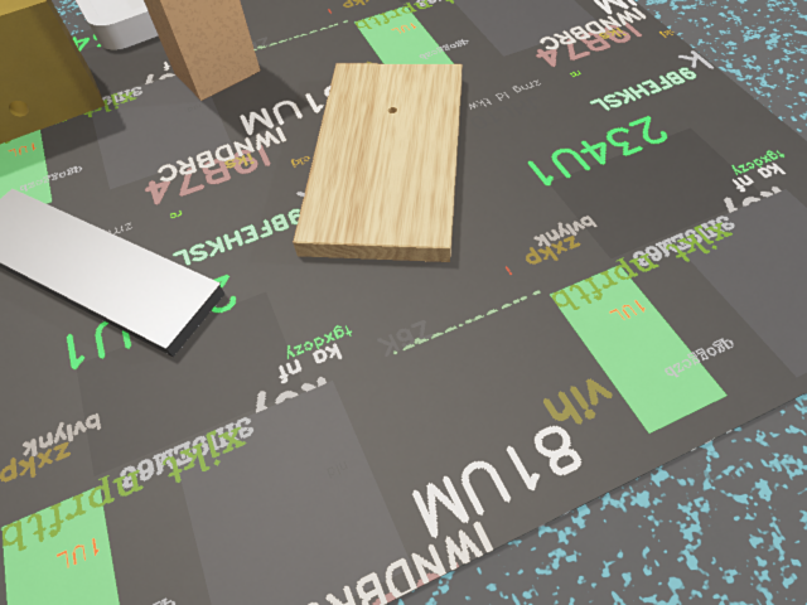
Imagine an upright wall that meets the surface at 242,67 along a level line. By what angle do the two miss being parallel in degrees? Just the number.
0

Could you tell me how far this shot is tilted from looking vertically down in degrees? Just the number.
33

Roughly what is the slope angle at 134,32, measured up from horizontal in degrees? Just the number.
90

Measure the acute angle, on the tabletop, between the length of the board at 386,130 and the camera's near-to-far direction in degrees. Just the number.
10

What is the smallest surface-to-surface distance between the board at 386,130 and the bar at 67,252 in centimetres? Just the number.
3.4

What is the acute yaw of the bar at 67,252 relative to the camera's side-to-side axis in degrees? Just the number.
28

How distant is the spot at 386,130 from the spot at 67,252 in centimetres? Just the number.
15.3

